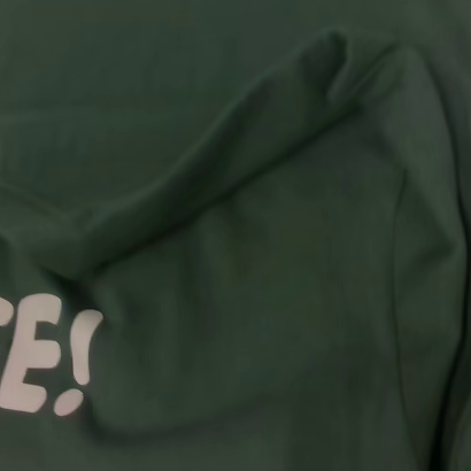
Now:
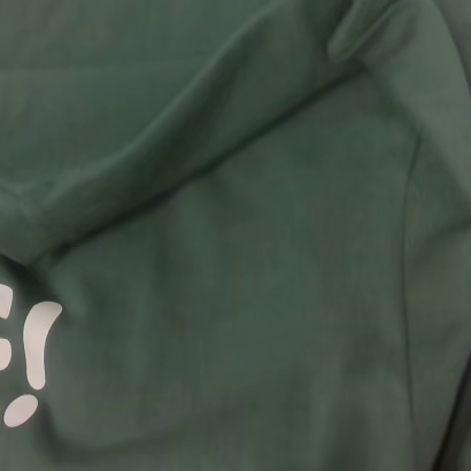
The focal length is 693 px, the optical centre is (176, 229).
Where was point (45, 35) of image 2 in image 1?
[88, 76]
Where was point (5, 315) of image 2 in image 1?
[54, 321]
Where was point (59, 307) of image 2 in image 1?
[100, 315]
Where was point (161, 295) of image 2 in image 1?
[186, 306]
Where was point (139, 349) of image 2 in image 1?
[167, 352]
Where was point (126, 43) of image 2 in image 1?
[158, 84]
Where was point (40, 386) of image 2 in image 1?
[85, 382]
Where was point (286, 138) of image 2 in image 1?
[293, 171]
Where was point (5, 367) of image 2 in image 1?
[54, 365]
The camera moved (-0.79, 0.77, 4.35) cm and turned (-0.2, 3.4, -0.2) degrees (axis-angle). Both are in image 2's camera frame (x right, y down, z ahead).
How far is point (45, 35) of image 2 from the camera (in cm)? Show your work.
In image 1: (88, 76)
Lens distortion: small
With the camera's turn undone = (88, 76) rotated by (0.2, -3.4, 0.2) degrees = (46, 72)
Disparity in y = 72 - 35 = 37 px
Pixels from centre = 72 - 229 = -157 px
Depth = (focal length × move down - pixels from centre × move ahead) / disparity = (693 × 0.77 - (-157) × 4.35) / 37 = (533.61 - (-682.95)) / 37 = 1216.56 / 37 = 32.9 cm
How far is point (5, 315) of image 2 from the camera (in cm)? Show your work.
In image 1: (54, 321)
Lens distortion: small
With the camera's turn undone = (54, 321) rotated by (0.2, -3.4, 0.2) degrees = (11, 319)
Disparity in x = 11 - 5 = 6 px, too small to triangulate
Depth ≈ 28.0 cm
